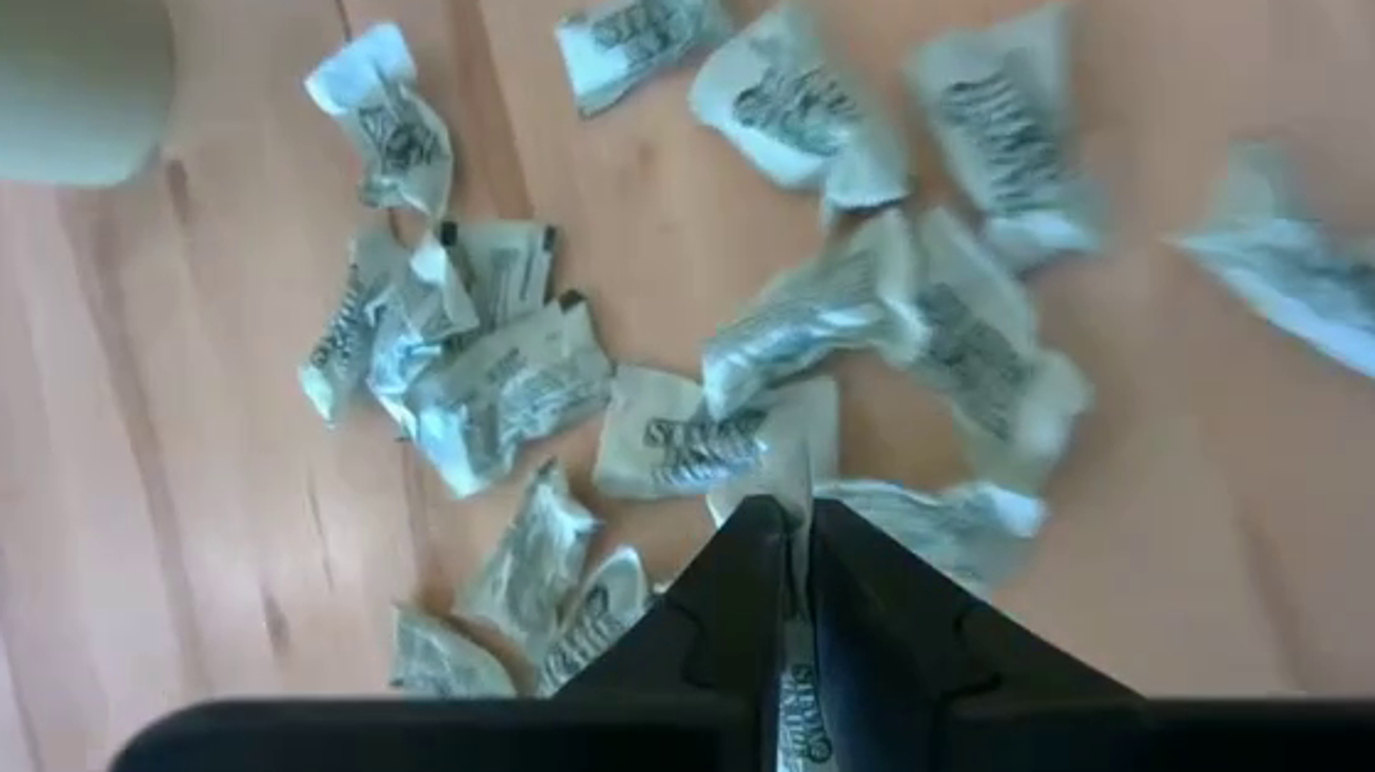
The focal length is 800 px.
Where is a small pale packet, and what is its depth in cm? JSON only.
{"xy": [832, 308], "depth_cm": 16.2}
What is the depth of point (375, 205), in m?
0.209
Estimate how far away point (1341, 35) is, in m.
0.141
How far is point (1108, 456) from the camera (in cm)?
15.6
